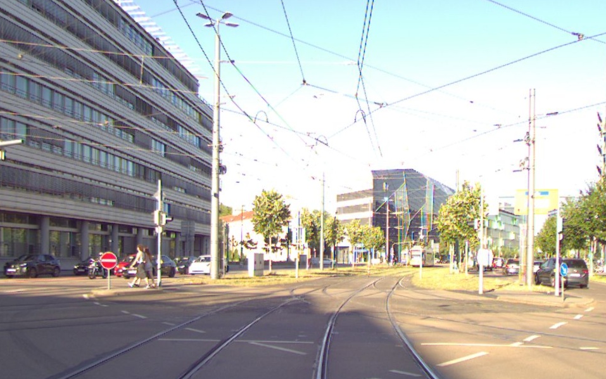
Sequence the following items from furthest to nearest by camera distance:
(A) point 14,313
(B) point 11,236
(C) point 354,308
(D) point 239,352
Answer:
(B) point 11,236 > (C) point 354,308 > (A) point 14,313 > (D) point 239,352

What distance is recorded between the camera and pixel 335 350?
976 centimetres

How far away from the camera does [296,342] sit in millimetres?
10640

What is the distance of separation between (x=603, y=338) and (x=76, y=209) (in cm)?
4698

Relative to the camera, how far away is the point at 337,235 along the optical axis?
66.7 m

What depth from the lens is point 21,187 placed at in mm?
45303

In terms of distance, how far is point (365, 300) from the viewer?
20.7 meters

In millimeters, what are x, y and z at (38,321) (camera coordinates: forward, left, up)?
(13233, 5717, -2740)

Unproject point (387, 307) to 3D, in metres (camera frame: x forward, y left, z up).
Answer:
(18.03, -2.44, -3.31)

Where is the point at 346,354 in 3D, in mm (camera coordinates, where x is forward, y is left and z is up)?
(9249, -658, -2384)

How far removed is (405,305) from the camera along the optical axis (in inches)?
747

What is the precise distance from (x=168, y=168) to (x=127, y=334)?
6348 centimetres

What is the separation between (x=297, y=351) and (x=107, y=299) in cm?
1223

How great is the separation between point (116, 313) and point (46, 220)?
36.2m

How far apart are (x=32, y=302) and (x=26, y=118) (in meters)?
31.3

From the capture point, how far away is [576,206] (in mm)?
53561

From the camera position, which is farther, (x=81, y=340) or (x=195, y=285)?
(x=195, y=285)

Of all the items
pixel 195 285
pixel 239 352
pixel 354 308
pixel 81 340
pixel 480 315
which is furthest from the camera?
pixel 195 285

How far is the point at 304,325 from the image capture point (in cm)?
1318

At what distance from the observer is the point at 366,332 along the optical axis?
39.9ft

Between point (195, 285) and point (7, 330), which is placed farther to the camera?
point (195, 285)

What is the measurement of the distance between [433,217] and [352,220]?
24.9 metres

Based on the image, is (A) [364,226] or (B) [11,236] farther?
(A) [364,226]
